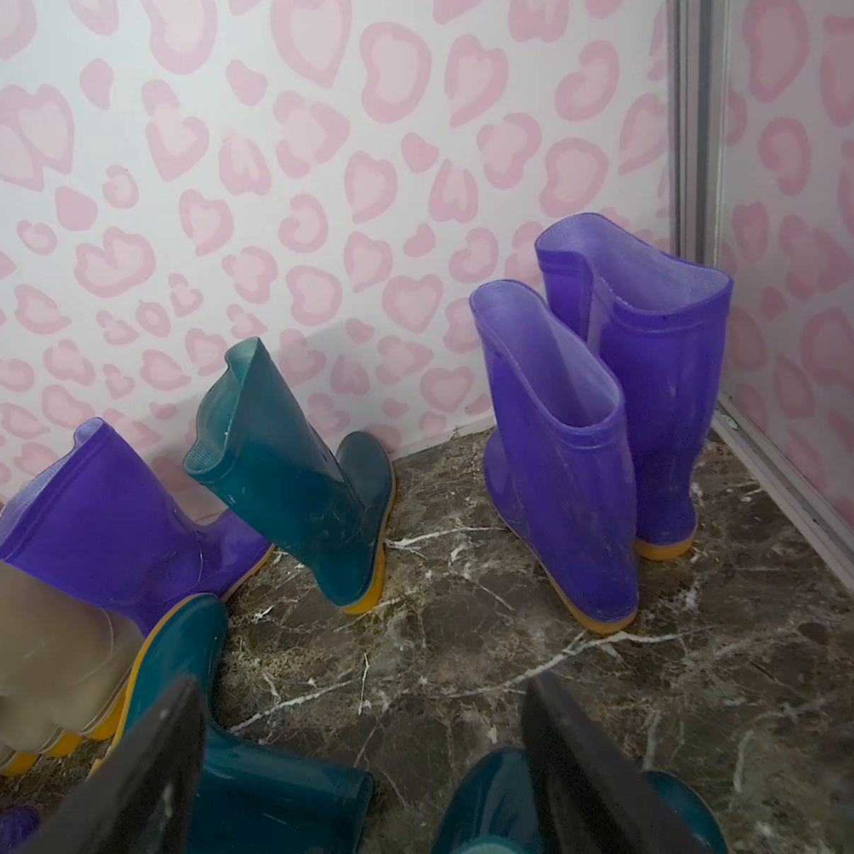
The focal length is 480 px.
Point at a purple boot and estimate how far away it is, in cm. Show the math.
Pixel: (95, 531)
Edge pixels: (34, 478), (194, 593)
Size in pixels = sqrt((194 - 34)^2 + (593 - 478)^2) = 197 px
Actual size: about 21.4 cm
Distance from the camera = focal length * actual size / size in pixels = 480 * 21.4 / 197 = 52.1 cm
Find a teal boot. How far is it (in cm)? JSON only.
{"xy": [313, 499], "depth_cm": 45.5}
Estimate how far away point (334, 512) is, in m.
0.48
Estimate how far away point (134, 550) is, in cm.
52.0
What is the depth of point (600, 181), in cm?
50.1
